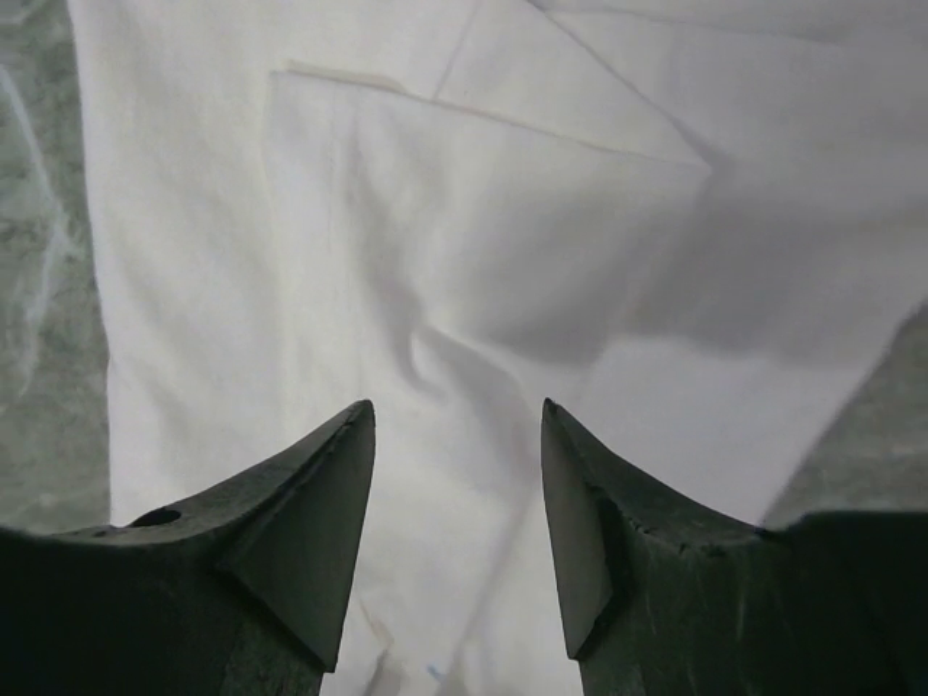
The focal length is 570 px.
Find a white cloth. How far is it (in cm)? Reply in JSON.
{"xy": [456, 213], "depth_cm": 17.5}
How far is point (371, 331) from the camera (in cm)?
19.5
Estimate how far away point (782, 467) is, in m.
0.201
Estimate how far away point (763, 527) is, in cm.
21.8
